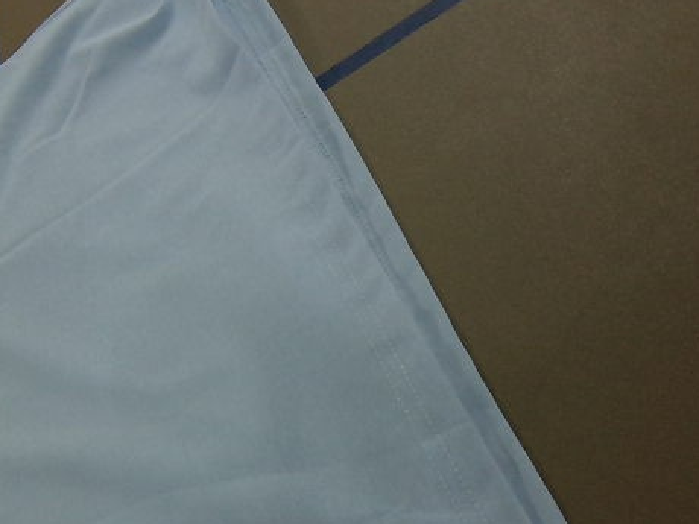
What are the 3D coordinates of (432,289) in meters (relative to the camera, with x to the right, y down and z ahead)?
(0.033, 0.011, 0.283)

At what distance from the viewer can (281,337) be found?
0.301 m

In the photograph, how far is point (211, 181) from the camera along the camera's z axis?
0.350m

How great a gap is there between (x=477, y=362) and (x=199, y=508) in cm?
12.9

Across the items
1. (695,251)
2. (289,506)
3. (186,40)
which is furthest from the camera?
(186,40)

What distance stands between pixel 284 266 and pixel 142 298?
80 millimetres

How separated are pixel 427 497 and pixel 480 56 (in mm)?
187

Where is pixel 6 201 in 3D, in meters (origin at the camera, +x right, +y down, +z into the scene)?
(-0.205, -0.037, 0.410)

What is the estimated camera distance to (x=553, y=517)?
0.236m

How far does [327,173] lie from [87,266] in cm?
14.1

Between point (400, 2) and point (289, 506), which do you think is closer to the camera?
point (289, 506)

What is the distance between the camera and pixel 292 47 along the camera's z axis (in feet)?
1.182

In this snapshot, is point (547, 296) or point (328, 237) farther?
point (328, 237)

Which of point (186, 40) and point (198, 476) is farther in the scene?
point (186, 40)

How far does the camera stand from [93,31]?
0.438 meters

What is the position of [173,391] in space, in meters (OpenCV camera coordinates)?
(-0.079, 0.058, 0.312)

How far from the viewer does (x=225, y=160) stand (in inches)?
13.82

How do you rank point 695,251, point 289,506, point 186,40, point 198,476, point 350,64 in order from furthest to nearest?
point 186,40, point 350,64, point 198,476, point 289,506, point 695,251

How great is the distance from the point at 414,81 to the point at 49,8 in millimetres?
290

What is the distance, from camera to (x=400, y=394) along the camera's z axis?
10.67 inches

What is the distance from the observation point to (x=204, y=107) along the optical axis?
1.219 ft

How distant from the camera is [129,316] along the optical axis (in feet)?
1.112

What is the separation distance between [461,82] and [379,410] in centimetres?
14.8
